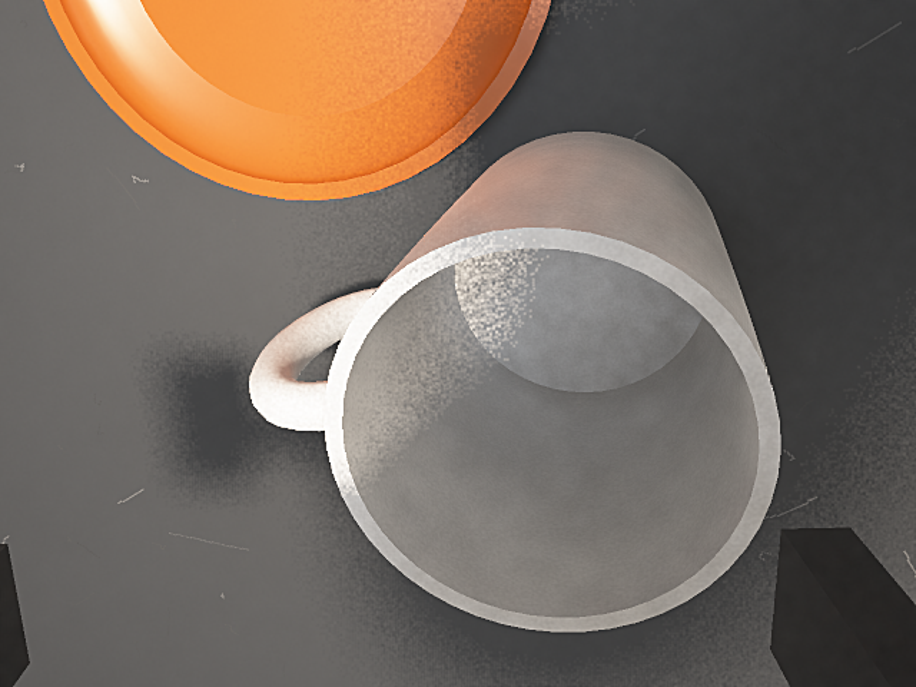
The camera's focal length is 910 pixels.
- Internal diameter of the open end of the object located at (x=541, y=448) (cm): 7.2
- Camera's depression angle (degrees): 65
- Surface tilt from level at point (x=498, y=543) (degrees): 89
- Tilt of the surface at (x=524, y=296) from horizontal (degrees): 0
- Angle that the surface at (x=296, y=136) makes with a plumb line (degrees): 71
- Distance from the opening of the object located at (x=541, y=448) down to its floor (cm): 9.4
